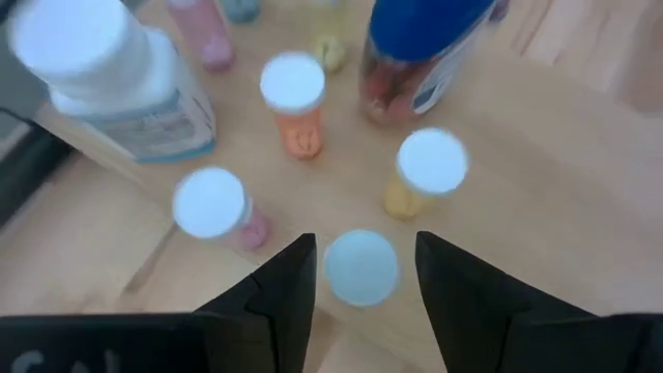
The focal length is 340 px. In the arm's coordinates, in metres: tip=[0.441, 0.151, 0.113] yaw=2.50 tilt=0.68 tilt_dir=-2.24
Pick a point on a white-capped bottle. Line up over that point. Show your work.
White-capped bottle: pixel (361, 266)
Where the gripper would land: (363, 251)
Error right in the picture ≈ -0.001 m
Error up in the picture ≈ -0.006 m
Picture right, in the arm's axes = (cos(yaw), sin(yaw)) = (cos(2.50), sin(2.50)) = (-0.801, 0.598)
Picture up, in the arm's axes = (-sin(yaw), cos(yaw)) = (-0.598, -0.801)
Move = error right * picture right + error up * picture up = -0.001 * (-0.801, 0.598) + (-0.006) * (-0.598, -0.801) = (0.004, 0.004) m
Target = tip + move = (0.441, 0.151) + (0.004, 0.004) = (0.445, 0.155) m
Distance to move = sqrt(0.004^2 + 0.004^2) = 0.006 m
Already lined up (within 0.02 m)? 0.006 < 0.02, so yes
